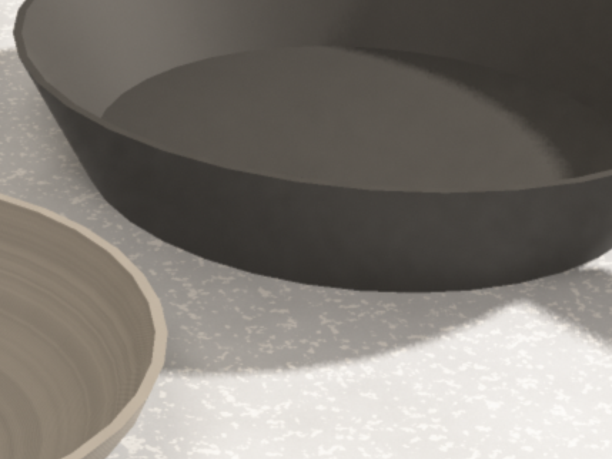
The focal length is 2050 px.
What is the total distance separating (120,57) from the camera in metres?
0.73

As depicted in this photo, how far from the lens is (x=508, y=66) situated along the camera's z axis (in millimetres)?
770

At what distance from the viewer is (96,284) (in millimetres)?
541

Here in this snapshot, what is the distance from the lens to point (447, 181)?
2.233ft

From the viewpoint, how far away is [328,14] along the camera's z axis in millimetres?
784

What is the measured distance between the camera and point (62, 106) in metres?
0.62

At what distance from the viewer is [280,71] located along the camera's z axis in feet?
2.48

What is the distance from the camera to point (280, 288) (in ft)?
2.02

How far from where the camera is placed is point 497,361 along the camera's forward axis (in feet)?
1.92
